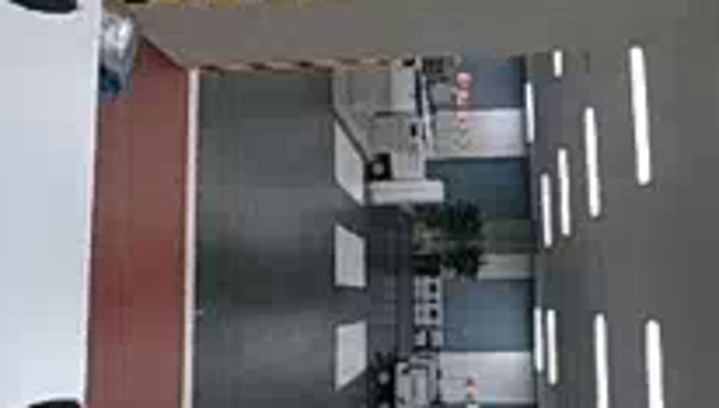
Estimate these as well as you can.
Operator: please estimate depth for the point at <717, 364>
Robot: Roughly 4697 millimetres.
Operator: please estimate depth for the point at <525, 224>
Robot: Roughly 11517 millimetres.
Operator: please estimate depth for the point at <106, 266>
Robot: Roughly 2477 millimetres.
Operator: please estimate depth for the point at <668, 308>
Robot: Roughly 5857 millimetres.
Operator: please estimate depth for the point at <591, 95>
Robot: Roughly 8630 millimetres.
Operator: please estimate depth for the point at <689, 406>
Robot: Roughly 5341 millimetres.
